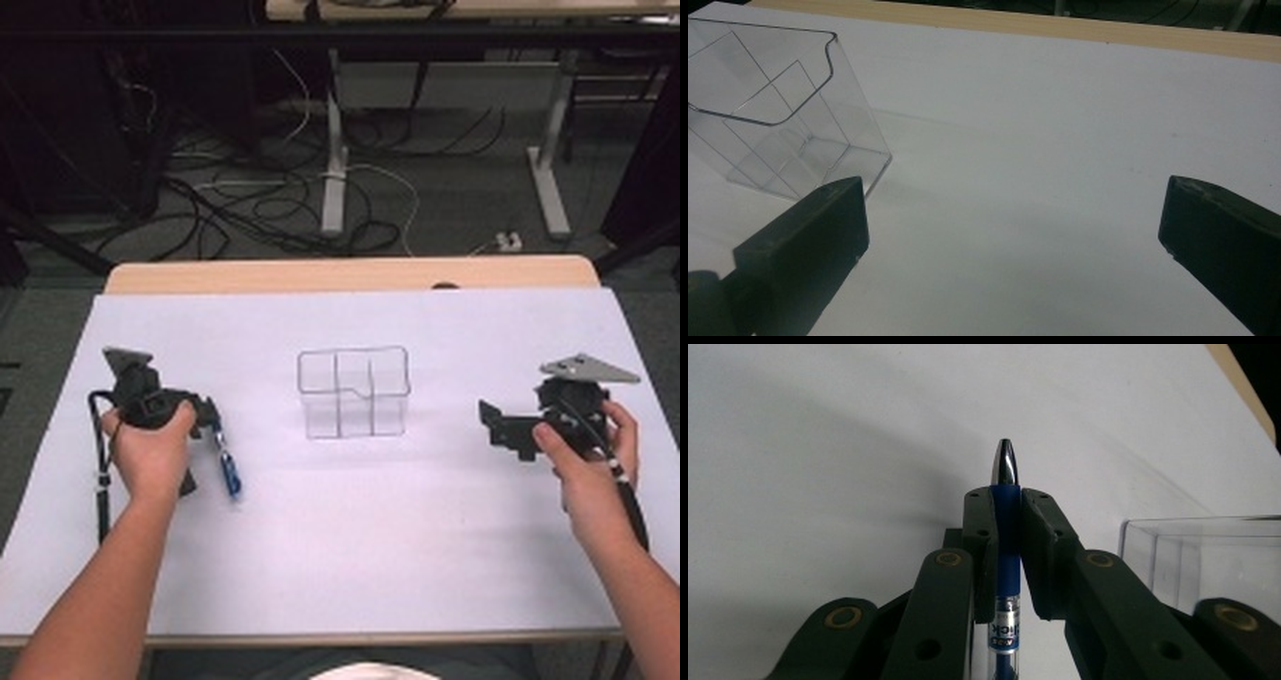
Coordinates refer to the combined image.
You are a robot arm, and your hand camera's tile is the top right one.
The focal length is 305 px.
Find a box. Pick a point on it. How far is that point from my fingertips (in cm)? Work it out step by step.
Where the fingertips would meet: at (1007, 185), depth ≈ 11.2 cm
Box: at (774, 133), depth ≈ 14.8 cm
Ahead = object depth − fingertip depth = 14.8 − 11.2 = 3.6 cm
Right of the fingertips ≈ -11.2 cm
Down from the fingertips ≈ -2.3 cm
Total distance = √(ahead² + right² + down²) = √(3.6² + (-11.2)² + (-2.3)²) = 12.0 cm
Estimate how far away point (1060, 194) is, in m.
0.208
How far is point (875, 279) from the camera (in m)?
0.182
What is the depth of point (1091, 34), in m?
0.363
